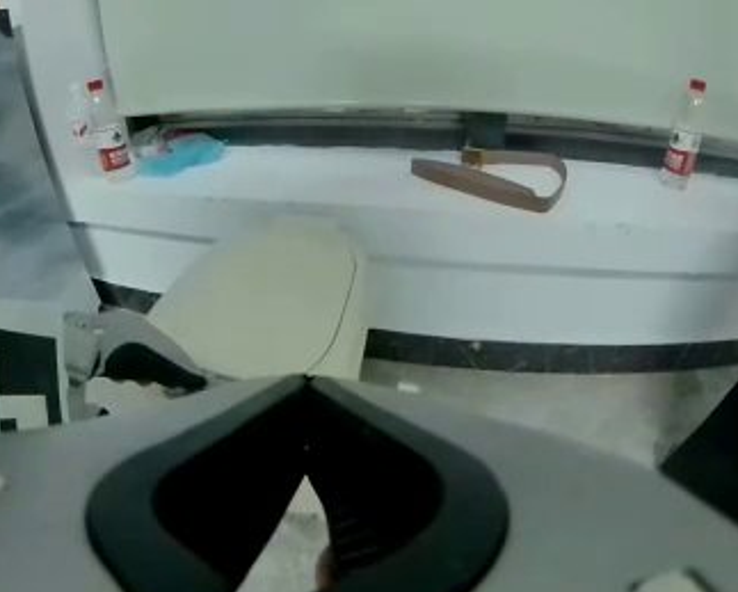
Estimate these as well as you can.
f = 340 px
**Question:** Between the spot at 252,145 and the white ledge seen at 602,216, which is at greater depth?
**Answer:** The more distant is the spot at 252,145.

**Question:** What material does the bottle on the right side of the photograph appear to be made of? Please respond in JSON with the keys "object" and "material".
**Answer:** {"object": "bottle", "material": "plastic"}

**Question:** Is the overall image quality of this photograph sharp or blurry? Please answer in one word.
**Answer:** Blurry

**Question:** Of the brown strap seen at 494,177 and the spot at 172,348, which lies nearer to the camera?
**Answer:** The spot at 172,348, I think.

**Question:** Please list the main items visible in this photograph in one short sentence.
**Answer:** The photograph shows bottles with red caps, a crumpled blue item, a brown strap, a white ledge, a cream-coloured object and a black and grey gripper.

